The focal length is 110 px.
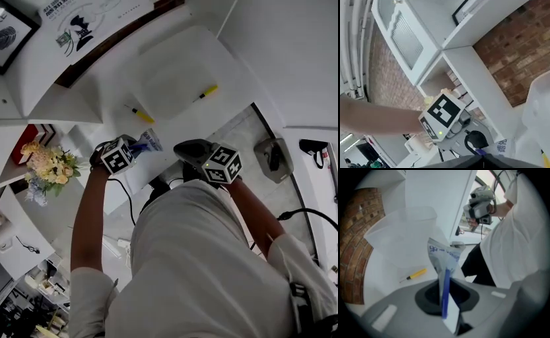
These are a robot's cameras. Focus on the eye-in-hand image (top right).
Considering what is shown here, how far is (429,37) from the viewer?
1.471 feet

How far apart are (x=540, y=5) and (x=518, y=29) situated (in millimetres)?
159

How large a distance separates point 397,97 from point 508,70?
163.7 cm

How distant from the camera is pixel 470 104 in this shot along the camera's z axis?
51.3 centimetres

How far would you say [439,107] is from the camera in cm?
22.2

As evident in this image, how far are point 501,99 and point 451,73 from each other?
0.418 meters

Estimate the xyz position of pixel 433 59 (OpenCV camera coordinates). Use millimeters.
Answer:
(-48, -100, 488)

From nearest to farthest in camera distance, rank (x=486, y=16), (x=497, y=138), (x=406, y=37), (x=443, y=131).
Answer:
(x=443, y=131), (x=486, y=16), (x=497, y=138), (x=406, y=37)

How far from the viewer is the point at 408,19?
49.6 cm

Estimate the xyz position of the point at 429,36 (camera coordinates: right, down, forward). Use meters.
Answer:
(-0.066, -0.184, 0.450)

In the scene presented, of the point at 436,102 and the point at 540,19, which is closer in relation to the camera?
the point at 436,102

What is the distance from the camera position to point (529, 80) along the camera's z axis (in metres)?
0.513

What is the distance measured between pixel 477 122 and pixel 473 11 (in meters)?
0.319

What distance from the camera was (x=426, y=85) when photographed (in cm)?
66.6

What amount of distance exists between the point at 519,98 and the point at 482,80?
0.298 metres

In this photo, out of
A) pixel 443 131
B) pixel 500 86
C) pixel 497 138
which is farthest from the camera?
pixel 500 86

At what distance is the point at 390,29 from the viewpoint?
2.058ft

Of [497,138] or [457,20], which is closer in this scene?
[497,138]

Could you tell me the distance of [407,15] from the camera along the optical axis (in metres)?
0.494

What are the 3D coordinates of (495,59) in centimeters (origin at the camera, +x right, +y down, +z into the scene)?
(28.3, -15.0, 61.3)

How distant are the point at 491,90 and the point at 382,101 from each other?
2471 millimetres

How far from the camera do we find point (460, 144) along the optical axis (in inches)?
8.70

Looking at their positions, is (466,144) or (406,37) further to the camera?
(406,37)
